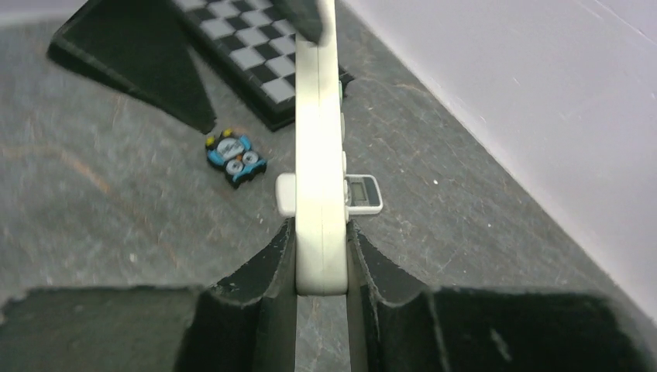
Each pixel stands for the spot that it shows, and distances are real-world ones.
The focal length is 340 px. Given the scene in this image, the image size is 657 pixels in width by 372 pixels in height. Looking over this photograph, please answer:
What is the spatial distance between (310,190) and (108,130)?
0.363 metres

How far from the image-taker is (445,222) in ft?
1.516

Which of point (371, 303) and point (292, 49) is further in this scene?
point (292, 49)

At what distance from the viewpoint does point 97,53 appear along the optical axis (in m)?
0.154

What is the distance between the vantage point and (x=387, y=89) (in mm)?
587

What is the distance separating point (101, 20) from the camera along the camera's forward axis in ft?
0.521

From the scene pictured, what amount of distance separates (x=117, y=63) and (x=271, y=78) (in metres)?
0.312

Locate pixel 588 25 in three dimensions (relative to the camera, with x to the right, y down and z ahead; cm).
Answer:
(34.6, -21.4, 43.9)

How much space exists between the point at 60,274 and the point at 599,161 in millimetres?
672

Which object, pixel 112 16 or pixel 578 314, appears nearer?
pixel 578 314

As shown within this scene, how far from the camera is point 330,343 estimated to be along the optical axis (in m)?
0.334

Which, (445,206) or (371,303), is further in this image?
(445,206)

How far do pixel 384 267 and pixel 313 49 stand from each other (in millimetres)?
105

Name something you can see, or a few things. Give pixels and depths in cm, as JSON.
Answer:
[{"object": "white remote", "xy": [318, 148], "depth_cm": 13.5}, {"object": "checkered board", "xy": [256, 63], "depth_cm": 46.5}, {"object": "smaller remote", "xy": [362, 194], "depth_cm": 42.5}]

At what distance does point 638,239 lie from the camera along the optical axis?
47.9 centimetres

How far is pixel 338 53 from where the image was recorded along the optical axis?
61.3 cm

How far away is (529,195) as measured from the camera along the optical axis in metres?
0.548

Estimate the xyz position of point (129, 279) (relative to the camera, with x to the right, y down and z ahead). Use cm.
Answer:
(-18.5, 8.6, 31.1)
